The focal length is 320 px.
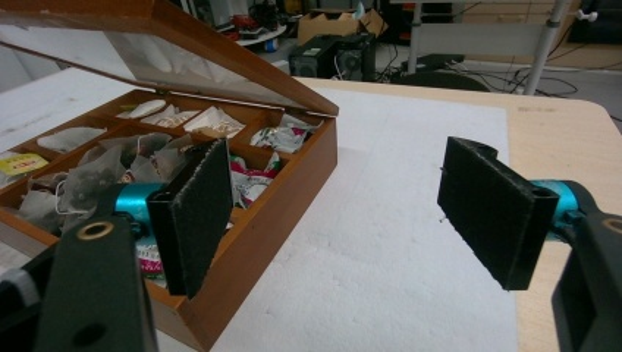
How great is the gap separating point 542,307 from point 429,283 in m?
0.06

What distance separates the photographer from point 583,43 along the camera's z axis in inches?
76.80

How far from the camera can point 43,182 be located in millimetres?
244

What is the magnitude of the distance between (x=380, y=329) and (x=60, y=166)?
27.3 centimetres

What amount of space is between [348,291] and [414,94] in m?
0.34

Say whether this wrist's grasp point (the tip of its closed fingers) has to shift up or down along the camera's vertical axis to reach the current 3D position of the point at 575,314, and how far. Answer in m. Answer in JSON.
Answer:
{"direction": "down", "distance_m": 0.021}

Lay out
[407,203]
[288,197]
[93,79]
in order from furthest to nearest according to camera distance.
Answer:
1. [93,79]
2. [407,203]
3. [288,197]

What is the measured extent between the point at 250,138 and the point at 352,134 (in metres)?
0.13

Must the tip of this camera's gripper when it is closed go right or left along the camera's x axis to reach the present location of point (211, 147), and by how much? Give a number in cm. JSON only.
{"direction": "left", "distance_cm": 3.9}

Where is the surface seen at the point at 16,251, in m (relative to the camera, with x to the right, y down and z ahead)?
(-0.235, 0.060, 0.253)

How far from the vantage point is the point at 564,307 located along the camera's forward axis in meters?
0.07

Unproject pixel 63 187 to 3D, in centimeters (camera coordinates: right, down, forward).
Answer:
(-19.0, 0.8, 24.3)

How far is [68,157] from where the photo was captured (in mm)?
262

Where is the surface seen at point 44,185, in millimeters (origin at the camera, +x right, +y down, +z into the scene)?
(-206, 7, 245)

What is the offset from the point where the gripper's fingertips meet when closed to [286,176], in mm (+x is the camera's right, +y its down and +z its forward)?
(-25, -8, 105)

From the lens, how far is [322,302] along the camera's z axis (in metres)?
0.20

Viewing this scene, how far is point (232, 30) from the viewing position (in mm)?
2889

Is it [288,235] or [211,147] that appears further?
[288,235]

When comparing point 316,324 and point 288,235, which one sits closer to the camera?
point 316,324

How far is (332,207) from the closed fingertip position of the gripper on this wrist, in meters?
0.15

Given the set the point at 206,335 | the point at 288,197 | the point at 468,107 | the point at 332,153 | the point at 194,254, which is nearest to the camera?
the point at 194,254

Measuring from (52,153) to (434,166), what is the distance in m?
0.34

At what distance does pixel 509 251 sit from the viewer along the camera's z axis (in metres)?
0.08

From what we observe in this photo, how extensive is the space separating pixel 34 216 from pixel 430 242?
286 mm

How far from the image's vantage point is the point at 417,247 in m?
0.22

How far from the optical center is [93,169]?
0.25 metres

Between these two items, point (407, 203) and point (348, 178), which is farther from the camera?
point (348, 178)
